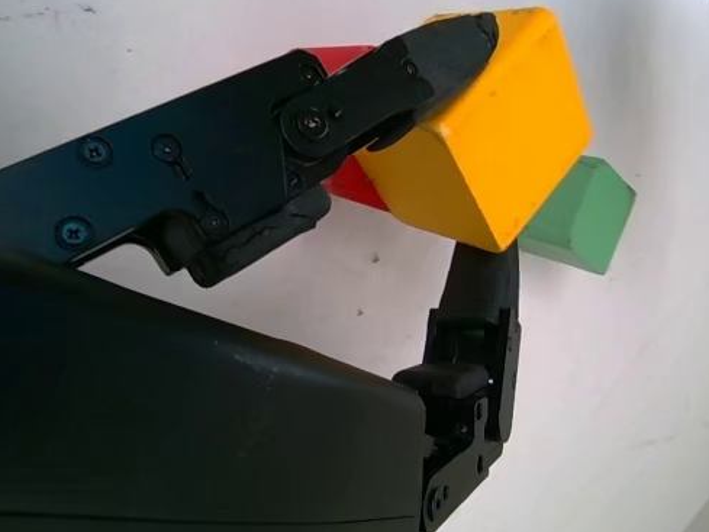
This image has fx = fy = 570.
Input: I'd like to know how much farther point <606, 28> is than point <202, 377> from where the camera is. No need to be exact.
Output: 242 mm
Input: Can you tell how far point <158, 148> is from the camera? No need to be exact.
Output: 77 mm
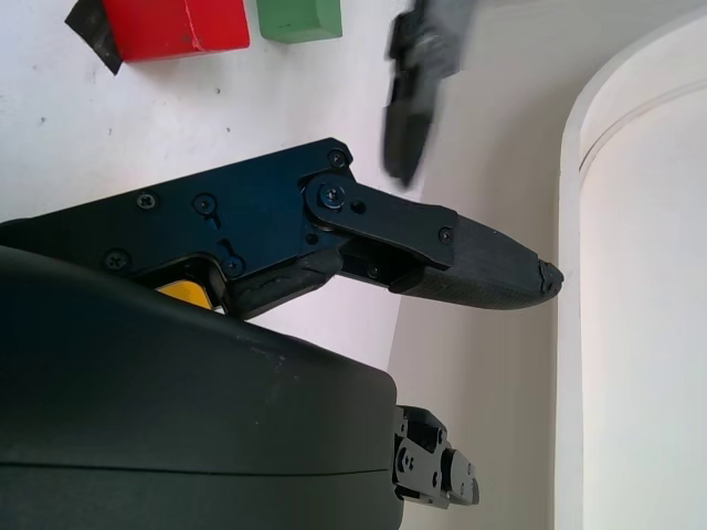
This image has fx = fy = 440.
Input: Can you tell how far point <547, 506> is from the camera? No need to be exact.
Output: 580 mm
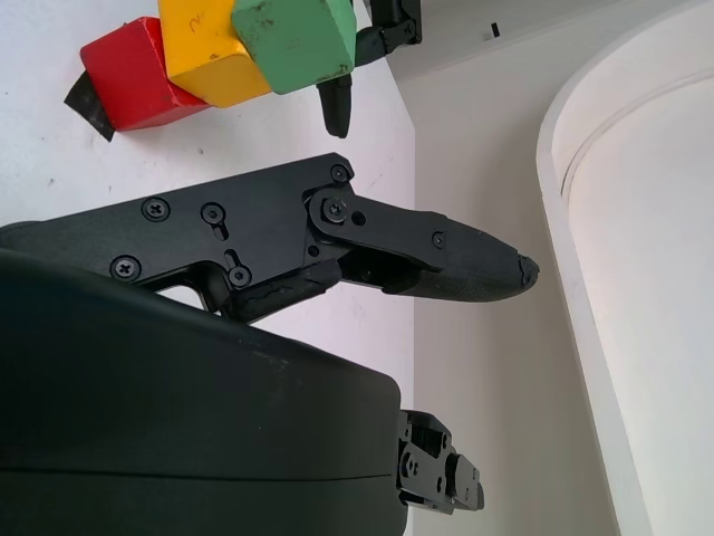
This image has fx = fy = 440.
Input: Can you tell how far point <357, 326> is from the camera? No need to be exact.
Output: 559 mm
